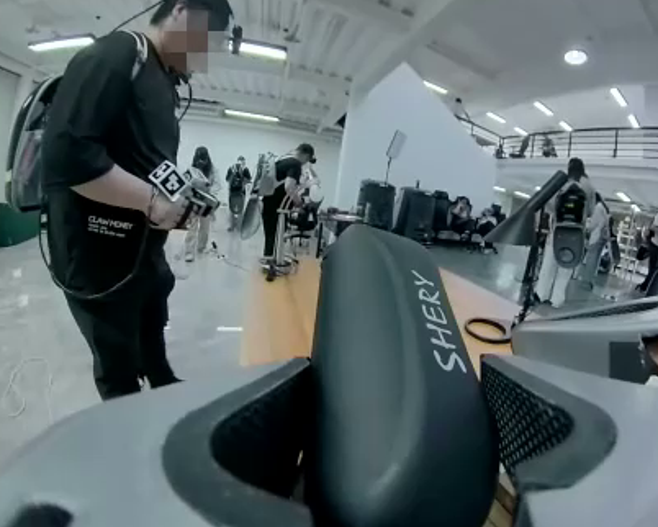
1. is the case at x=398, y=395 closer than 0.03 m to the camera
nope
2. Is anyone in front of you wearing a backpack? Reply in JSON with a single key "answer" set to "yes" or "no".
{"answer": "yes"}
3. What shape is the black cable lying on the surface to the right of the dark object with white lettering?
It is coiled into a rounded loop.
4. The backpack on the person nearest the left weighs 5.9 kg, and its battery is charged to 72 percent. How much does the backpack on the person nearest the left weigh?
The backpack weighs 5.9 kg.
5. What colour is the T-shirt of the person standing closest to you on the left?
The T-shirt is black.
6. How far away from the viewer does the spot at pixel x=270, y=28 sit in m?
2.3 m
7. Distance of the spot at pixel x=372, y=148 from the lens in m?
3.5 m
